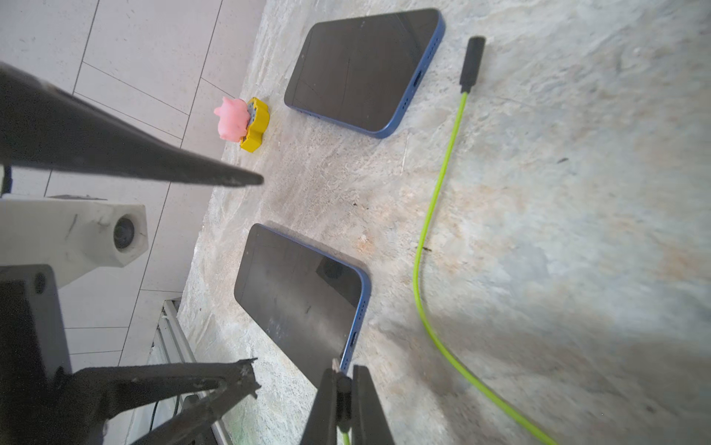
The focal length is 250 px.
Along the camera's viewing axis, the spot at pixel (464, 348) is 4.1 inches out.
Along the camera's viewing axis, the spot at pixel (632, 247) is 3.1 inches out.
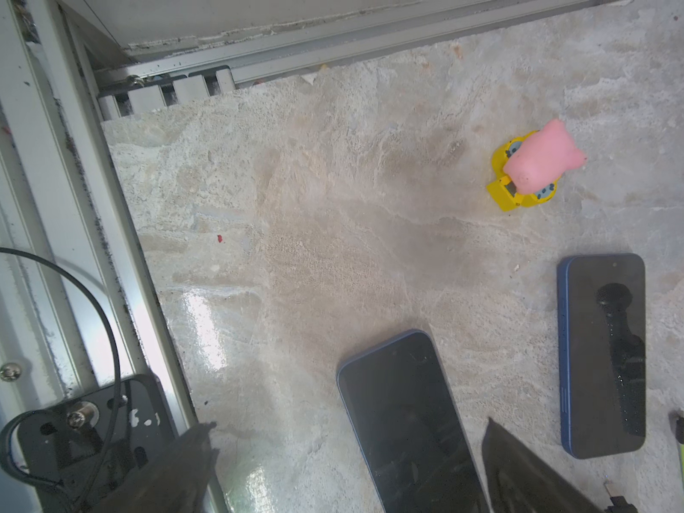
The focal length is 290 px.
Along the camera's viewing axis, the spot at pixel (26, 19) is 7.1 inches out.
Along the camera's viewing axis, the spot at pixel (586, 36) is 9.0 inches out.
